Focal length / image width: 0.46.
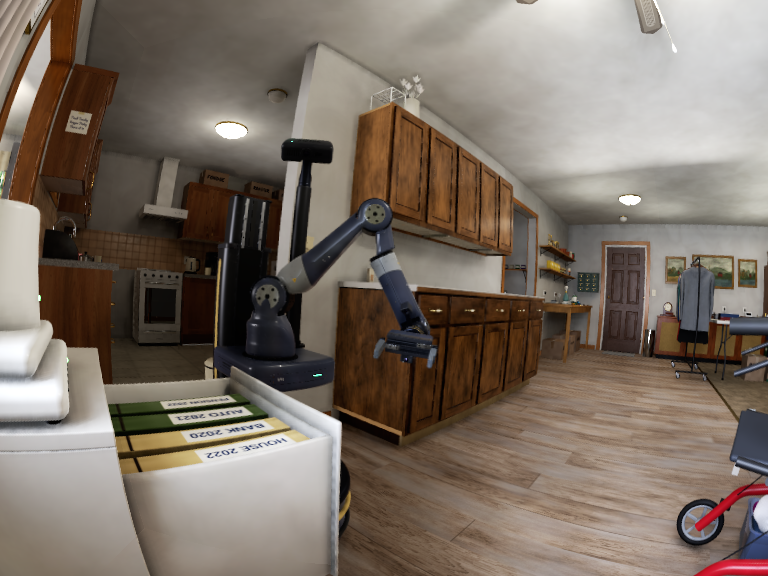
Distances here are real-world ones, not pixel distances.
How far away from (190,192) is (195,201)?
14.3 centimetres

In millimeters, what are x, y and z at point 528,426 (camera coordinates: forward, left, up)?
(2157, -985, -945)

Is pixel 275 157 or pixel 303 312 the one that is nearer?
pixel 303 312

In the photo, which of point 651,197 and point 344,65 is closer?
point 344,65

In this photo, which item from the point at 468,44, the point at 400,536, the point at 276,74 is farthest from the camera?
the point at 276,74

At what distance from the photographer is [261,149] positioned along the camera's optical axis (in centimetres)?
383.0

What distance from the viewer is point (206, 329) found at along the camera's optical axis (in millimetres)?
4160

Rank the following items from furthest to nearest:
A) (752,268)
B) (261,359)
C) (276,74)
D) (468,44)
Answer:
(752,268), (276,74), (468,44), (261,359)

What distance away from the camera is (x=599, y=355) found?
17.169 ft

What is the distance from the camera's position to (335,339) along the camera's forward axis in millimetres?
2150

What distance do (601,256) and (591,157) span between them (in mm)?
3497

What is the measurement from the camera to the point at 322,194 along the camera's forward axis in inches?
79.80

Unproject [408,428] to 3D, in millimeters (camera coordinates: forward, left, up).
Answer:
(1757, -128, -736)

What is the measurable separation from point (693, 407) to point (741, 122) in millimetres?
2508

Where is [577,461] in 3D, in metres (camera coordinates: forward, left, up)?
(1.570, -1.052, -0.943)

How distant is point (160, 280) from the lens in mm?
3643

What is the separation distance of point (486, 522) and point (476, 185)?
2.424 m

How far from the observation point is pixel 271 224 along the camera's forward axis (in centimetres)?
510.7

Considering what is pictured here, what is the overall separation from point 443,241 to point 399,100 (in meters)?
1.220

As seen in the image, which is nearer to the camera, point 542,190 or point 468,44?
point 468,44

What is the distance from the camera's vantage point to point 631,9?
114.1 cm

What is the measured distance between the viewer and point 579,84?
2003mm

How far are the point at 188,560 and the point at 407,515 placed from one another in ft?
3.647
